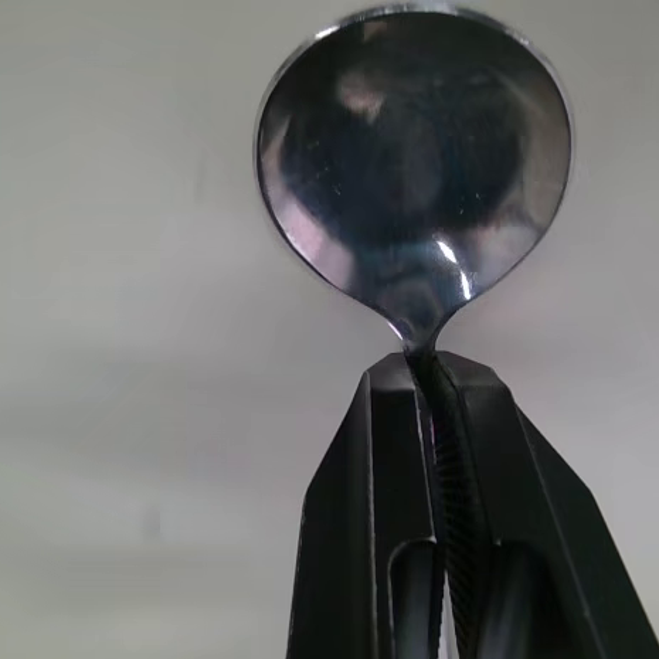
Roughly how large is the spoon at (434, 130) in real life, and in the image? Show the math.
Physical size ≈ 4.5 cm
Edge pixels: (304, 260), (522, 43)
Apparent size = sqrt((522 - 304)^2 + (260 - 43)^2) = 308 px
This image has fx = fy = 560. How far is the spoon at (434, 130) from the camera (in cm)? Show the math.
Distance = focal length * physical size / apparent size = 560 * 4.5 / 308 = 8.2 cm
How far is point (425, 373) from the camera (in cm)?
8.4
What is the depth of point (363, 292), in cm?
9.0
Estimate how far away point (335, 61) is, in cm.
8.1
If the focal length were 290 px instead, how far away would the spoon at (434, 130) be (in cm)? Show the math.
Distance = focal length * physical size / apparent size = 290 * 4.5 / 308 = 4.2 cm
